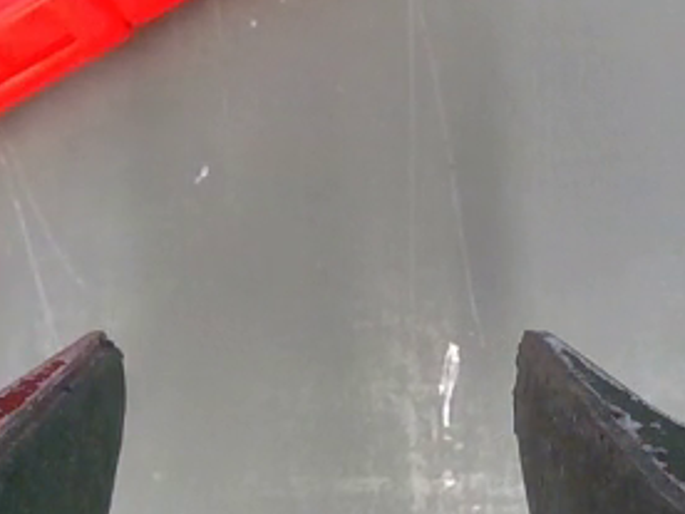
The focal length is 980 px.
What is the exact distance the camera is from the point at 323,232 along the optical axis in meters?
0.327

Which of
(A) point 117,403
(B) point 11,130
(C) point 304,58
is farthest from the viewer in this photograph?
(B) point 11,130

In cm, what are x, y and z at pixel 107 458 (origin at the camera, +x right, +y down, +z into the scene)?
(-3.3, 2.8, 13.8)

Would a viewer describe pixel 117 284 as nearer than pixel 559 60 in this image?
No

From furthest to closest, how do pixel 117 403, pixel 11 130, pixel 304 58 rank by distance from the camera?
pixel 11 130
pixel 304 58
pixel 117 403

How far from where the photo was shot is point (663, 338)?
298mm

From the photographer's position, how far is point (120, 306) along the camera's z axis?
0.346 metres

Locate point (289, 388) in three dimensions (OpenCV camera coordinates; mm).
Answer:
(-18, 44, 329)

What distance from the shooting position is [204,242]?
0.338 m

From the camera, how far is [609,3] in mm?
302

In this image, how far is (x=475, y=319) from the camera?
1.027ft

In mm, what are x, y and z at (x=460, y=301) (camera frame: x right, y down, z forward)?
(38, 14, 314)

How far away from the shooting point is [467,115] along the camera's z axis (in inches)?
12.36

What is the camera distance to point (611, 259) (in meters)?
0.302

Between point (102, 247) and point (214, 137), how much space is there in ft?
0.187

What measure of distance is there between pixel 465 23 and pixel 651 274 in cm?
9.9

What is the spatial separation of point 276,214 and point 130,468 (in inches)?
4.09

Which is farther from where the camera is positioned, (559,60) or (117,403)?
(559,60)

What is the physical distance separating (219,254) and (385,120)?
7.3 centimetres

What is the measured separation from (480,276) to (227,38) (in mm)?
120

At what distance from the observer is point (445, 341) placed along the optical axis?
31.6 centimetres

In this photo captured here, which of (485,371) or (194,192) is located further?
(194,192)
